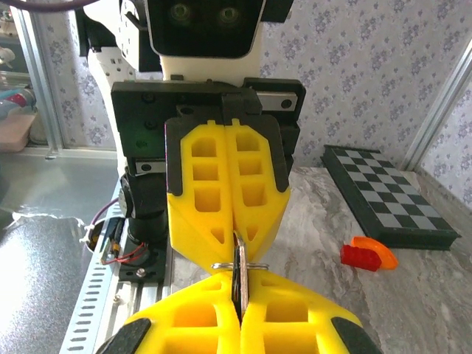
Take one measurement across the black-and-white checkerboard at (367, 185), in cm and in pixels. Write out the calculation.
Physical size ≈ 35.6 cm
Edge pixels: (330, 146), (424, 247)
Size in the image = √((424 − 330)² + (247 − 146)²) = 138 px
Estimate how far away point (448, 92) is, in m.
0.78
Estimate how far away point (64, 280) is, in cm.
43.3
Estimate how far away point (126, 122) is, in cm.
14.4
